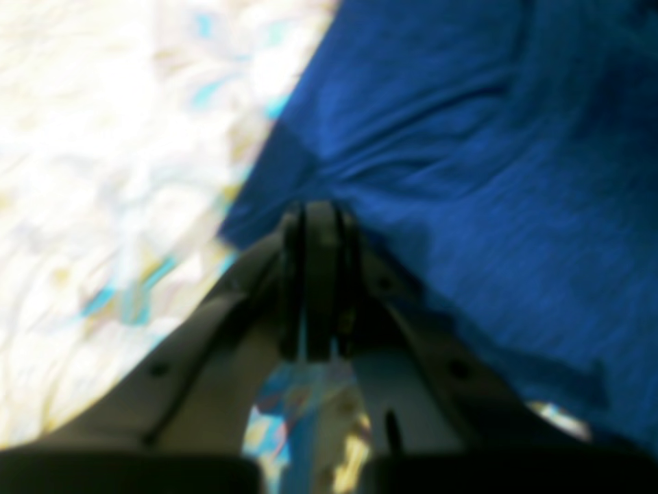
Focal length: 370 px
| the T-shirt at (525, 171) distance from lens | 152 mm |
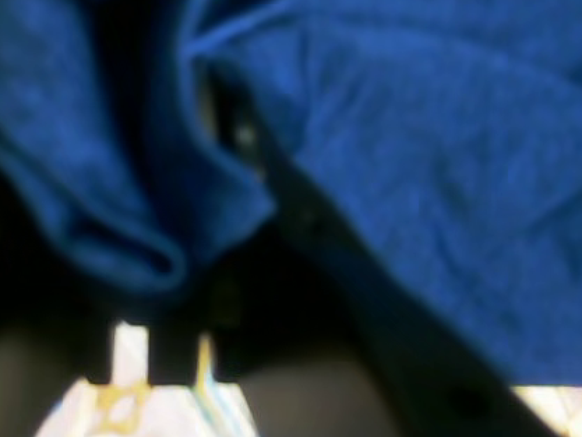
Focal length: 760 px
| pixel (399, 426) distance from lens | 66 mm |
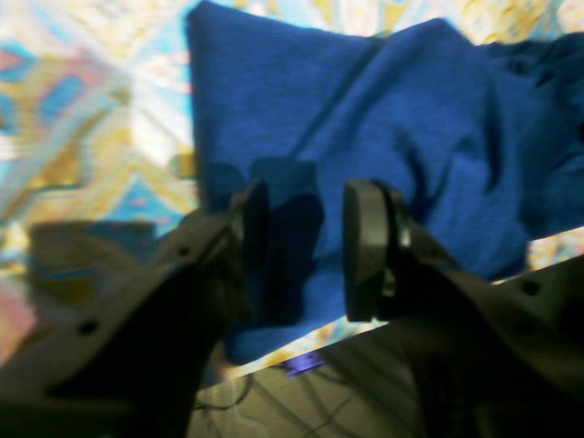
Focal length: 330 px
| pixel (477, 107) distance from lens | 195 mm |
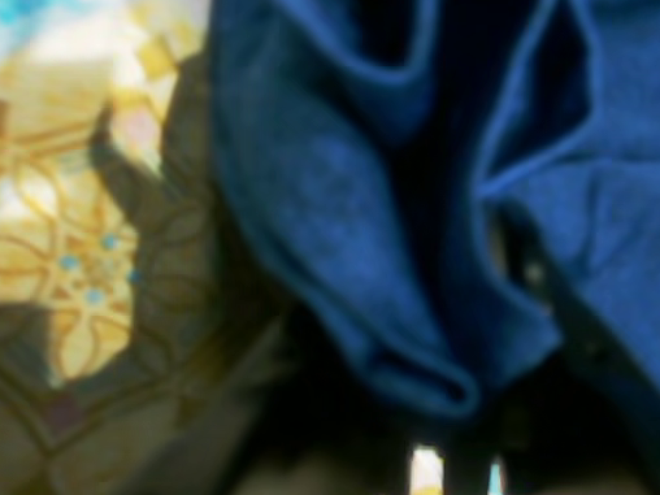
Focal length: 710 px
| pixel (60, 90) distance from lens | 160 mm |
